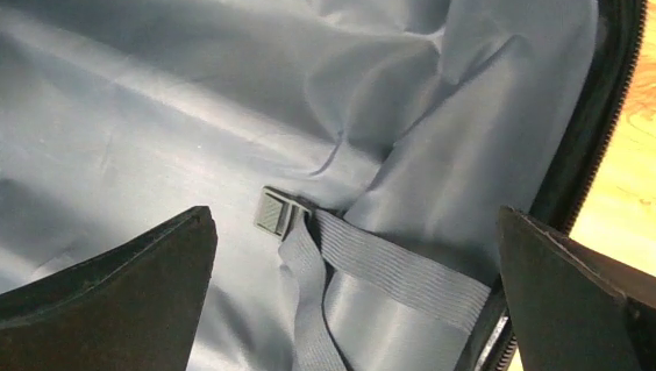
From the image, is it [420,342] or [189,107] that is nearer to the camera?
[420,342]

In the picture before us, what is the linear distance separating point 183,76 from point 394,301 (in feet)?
0.542

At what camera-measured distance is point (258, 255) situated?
0.295m

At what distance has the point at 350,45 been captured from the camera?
0.273 m

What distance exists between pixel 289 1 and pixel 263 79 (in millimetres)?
46

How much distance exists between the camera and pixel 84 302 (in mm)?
82

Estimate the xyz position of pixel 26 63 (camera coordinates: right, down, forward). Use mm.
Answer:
(-174, -71, 293)

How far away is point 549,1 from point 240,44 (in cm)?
16.4

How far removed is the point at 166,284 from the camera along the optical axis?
0.115 m

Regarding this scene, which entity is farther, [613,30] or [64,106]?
[64,106]

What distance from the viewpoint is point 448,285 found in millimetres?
203

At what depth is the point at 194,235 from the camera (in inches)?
5.25

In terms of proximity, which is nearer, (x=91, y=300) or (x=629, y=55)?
(x=91, y=300)

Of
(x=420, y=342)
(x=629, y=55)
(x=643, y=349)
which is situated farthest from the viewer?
(x=420, y=342)

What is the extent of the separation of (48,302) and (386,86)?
210 millimetres

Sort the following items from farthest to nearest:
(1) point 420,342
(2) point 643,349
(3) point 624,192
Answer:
(3) point 624,192 > (1) point 420,342 > (2) point 643,349

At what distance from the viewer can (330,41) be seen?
0.274 meters

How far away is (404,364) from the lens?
230mm

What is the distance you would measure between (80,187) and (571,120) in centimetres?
27.5

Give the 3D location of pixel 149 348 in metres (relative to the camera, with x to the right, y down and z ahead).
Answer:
(-0.037, 0.033, 0.107)

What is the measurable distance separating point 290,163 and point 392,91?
6.7cm

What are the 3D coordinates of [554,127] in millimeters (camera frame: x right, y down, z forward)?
(83, -21, 177)

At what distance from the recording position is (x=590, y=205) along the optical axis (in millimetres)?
276
